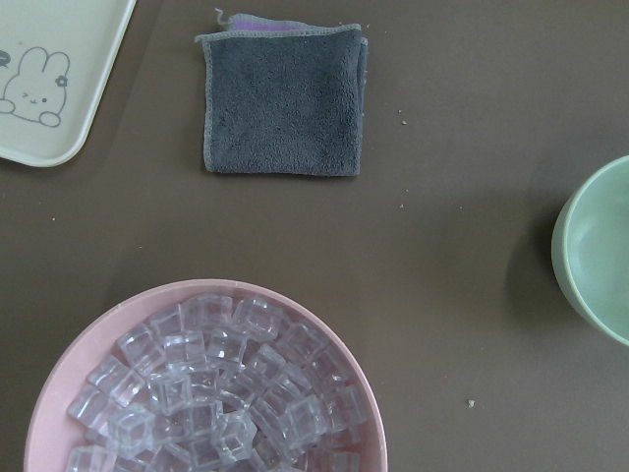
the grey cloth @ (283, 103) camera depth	36.3 cm
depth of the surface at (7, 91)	37.6 cm
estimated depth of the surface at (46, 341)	35.4 cm
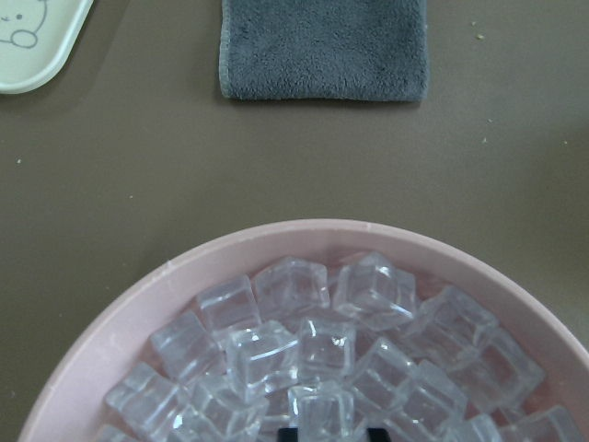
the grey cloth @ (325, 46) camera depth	25.5 cm
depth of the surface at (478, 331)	15.8 cm
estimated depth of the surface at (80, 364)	14.0 cm
